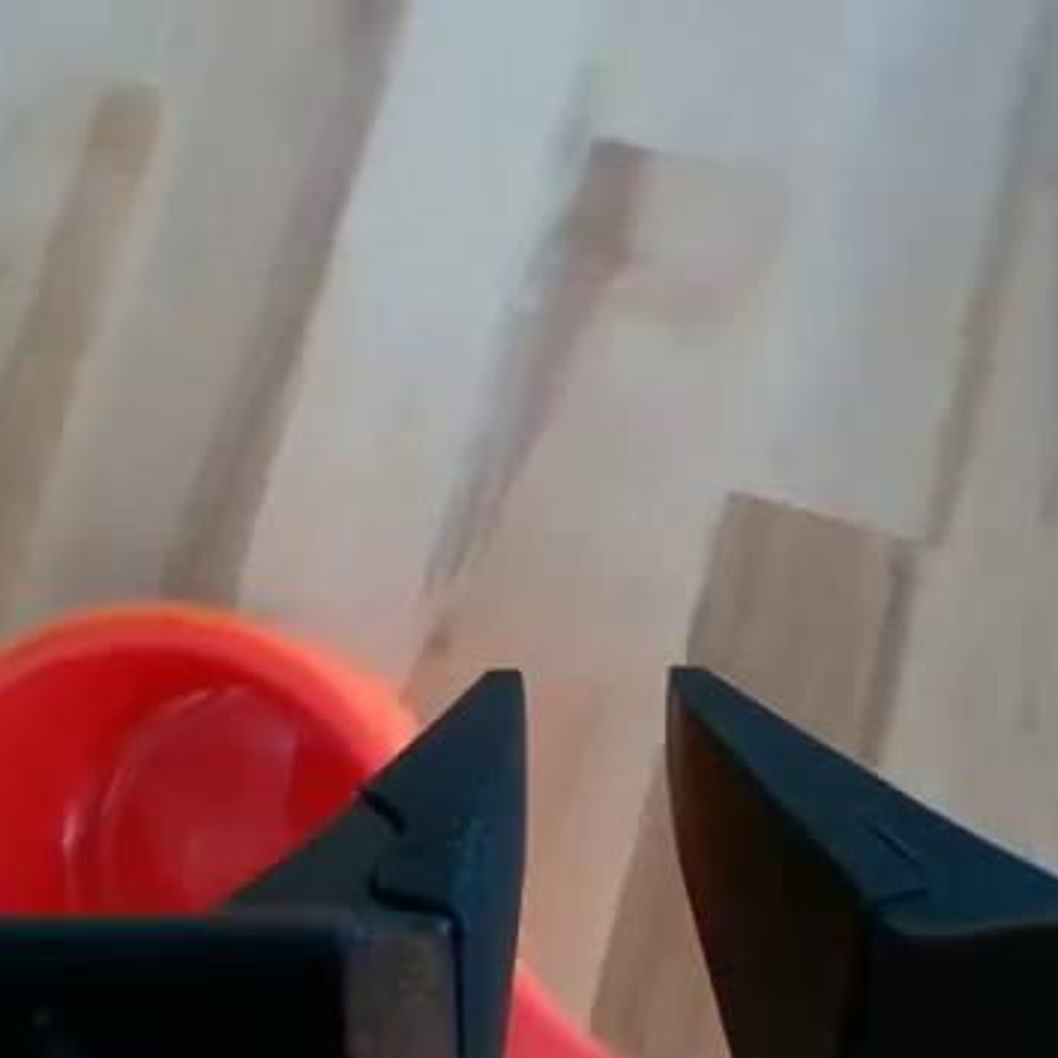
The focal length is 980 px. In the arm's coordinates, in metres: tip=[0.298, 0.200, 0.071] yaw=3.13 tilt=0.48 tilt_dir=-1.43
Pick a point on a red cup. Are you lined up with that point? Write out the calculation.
Red cup: at (121, 795)
Going straight down, the gripper lands at: (598, 687)
Error right in the image ≈ -0.091 m
Error up in the image ≈ -0.021 m
Image right, in the arm's axes = (cos(yaw), sin(yaw)) = (cos(3.13), sin(3.13)) = (-1.000, 0.012)
Image up, in the arm's axes = (-sin(yaw), cos(yaw)) = (-0.012, -1.000)
Move = error right * image right + error up * image up = -0.091 * (-1.000, 0.012) + (-0.021) * (-0.012, -1.000) = (0.091, 0.020) m
New position = tip + move = (0.298, 0.200) + (0.091, 0.020) = (0.389, 0.220) m
Length of the move = sqrt(0.091^2 + 0.020^2) = 0.093 m
Lined up (within 0.02 m)? 0.093 >= 0.02, so no
